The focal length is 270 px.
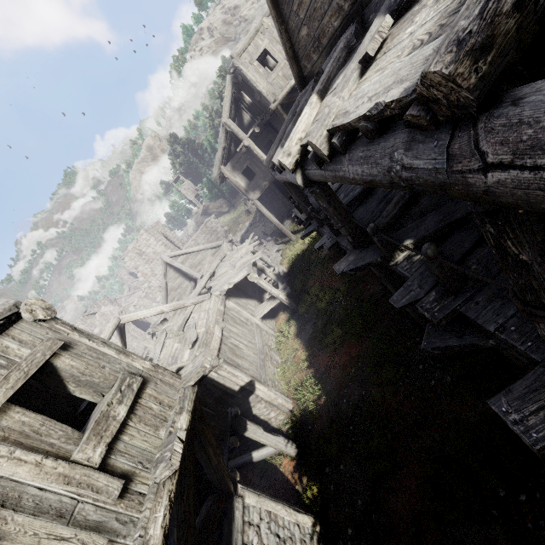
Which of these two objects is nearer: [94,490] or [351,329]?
[94,490]

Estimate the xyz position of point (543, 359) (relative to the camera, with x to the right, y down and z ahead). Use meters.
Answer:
(2.53, 0.81, 2.54)

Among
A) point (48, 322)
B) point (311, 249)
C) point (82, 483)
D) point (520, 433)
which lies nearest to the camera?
point (520, 433)

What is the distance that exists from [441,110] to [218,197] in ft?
169

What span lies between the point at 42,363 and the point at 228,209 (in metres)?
58.3

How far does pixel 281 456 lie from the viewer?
10.7m

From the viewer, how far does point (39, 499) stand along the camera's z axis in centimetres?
265

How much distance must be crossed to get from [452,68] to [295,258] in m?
18.1

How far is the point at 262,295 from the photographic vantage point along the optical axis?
1945cm

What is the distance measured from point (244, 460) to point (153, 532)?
24.2 feet

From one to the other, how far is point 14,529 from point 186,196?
232 feet

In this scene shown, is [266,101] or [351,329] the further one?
[266,101]

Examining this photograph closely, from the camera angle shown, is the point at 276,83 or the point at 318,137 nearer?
the point at 318,137

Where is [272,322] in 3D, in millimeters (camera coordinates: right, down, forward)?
(-27, 3151, 17234)

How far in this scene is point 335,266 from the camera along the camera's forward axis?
6570 millimetres

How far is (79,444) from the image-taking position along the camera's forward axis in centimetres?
318

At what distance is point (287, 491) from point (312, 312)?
7.27m

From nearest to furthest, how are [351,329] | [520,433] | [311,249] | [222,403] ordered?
[520,433]
[351,329]
[222,403]
[311,249]

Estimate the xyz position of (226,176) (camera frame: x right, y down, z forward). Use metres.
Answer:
(-3.37, -7.09, 20.17)

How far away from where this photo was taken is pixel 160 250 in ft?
99.8

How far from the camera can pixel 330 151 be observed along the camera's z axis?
12.0ft

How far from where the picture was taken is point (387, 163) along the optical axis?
8.15 feet

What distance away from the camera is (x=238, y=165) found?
1989 centimetres
